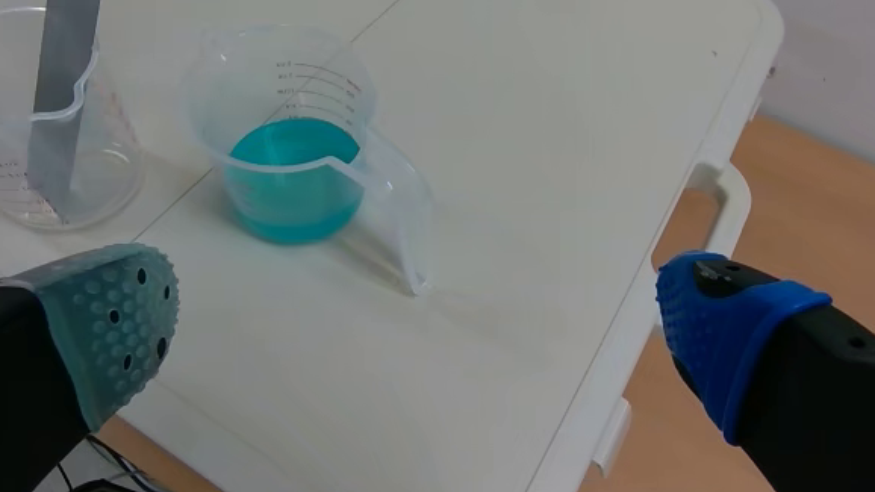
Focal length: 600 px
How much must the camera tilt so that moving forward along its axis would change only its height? 31 deg
